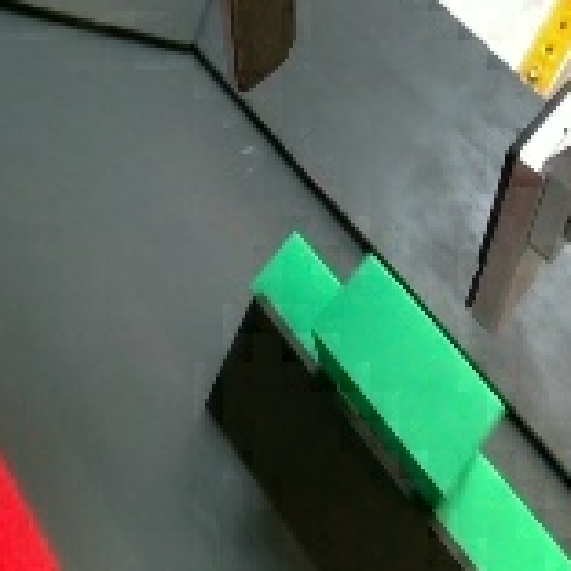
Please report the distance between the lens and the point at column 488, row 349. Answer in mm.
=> 423mm
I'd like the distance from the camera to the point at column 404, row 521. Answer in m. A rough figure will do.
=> 0.21m
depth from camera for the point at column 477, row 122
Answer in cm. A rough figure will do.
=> 49cm
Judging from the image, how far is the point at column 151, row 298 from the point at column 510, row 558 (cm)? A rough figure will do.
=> 18cm
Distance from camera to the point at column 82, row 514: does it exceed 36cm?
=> no
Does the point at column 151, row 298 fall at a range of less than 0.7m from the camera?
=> yes
